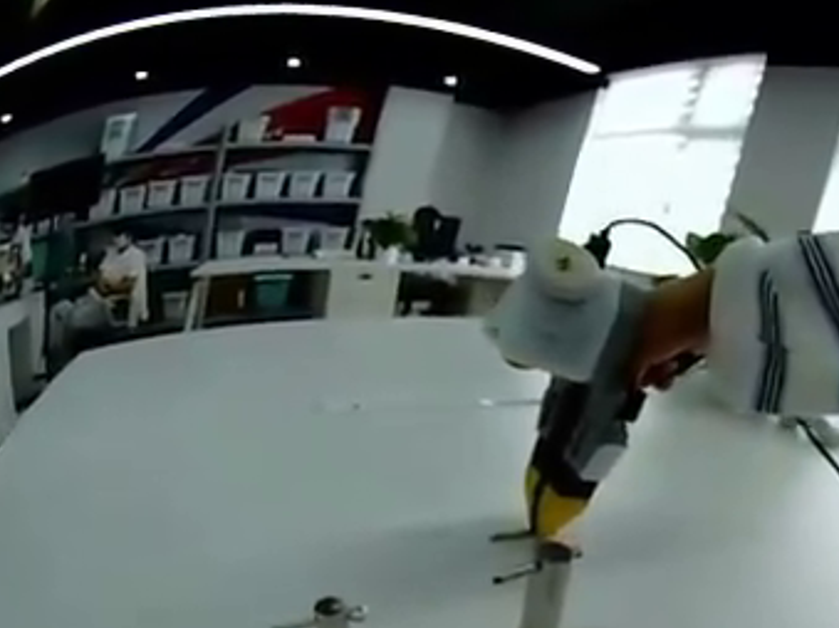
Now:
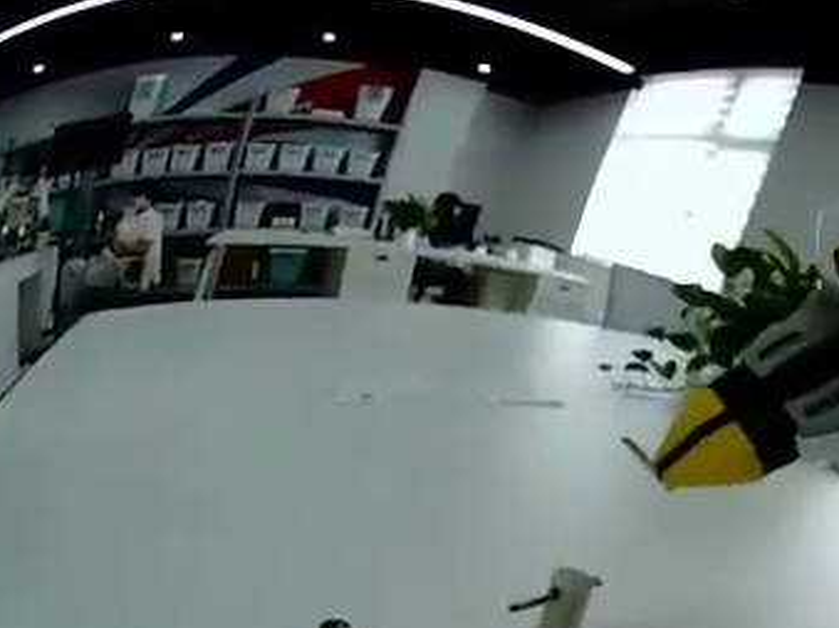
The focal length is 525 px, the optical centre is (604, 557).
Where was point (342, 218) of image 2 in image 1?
[323, 241]
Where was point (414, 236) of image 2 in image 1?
[396, 252]
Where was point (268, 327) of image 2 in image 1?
[257, 351]
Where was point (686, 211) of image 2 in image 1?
[663, 205]
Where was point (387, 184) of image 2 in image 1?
[364, 203]
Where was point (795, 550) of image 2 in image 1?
[785, 520]
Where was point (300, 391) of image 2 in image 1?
[291, 408]
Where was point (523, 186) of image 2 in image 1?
[500, 194]
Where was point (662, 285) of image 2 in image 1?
[642, 279]
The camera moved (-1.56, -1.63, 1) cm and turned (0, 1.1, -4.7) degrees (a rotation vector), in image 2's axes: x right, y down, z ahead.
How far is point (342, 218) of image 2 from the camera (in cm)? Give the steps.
Match in image 1: (323, 241)
Lens distortion: too large to triangulate
Depth: about 367.0 cm
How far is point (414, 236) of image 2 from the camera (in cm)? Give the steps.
Match in image 1: (396, 252)
Lens distortion: too large to triangulate
Depth: about 269.1 cm
